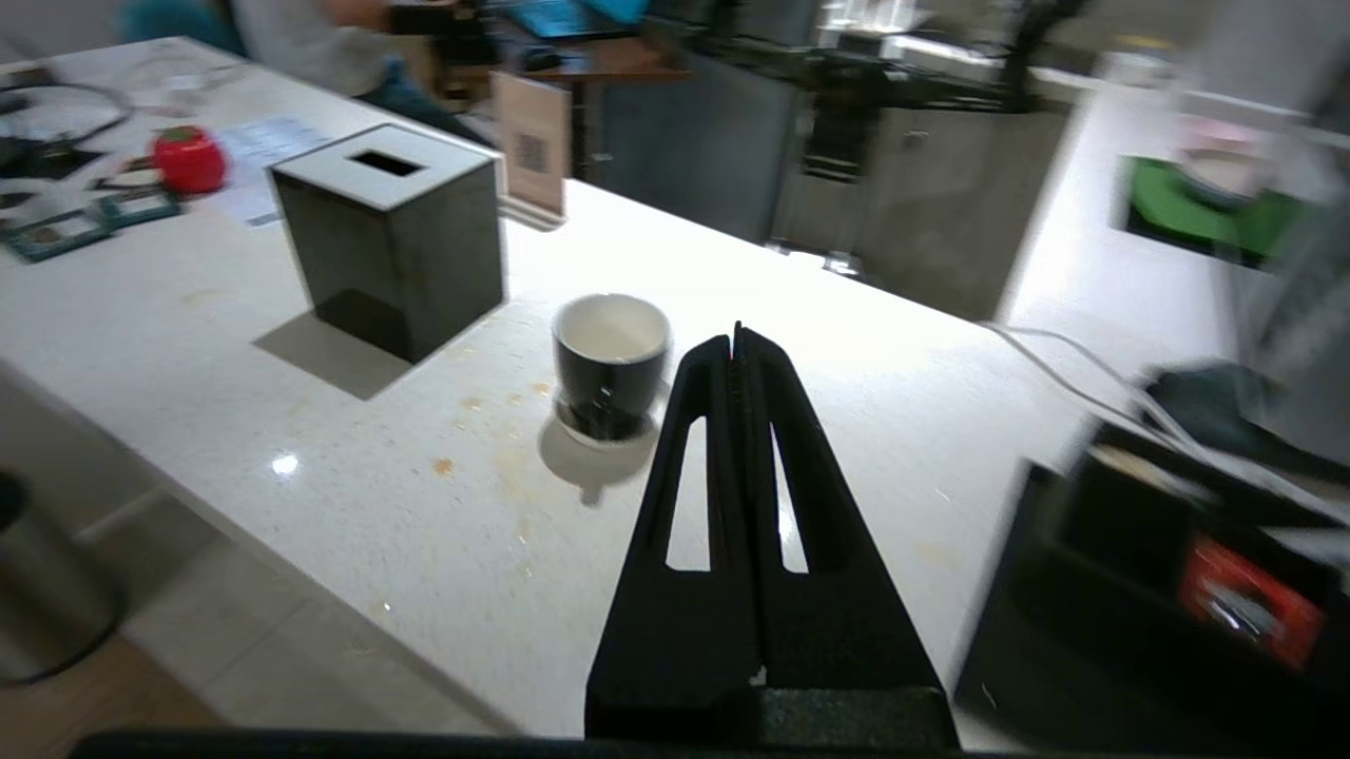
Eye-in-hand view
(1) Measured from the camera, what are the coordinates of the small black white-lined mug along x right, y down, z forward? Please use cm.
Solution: [-5.4, -4.0, 53.9]
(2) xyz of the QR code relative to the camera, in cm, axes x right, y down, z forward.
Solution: [-17.5, -27.3, 79.7]
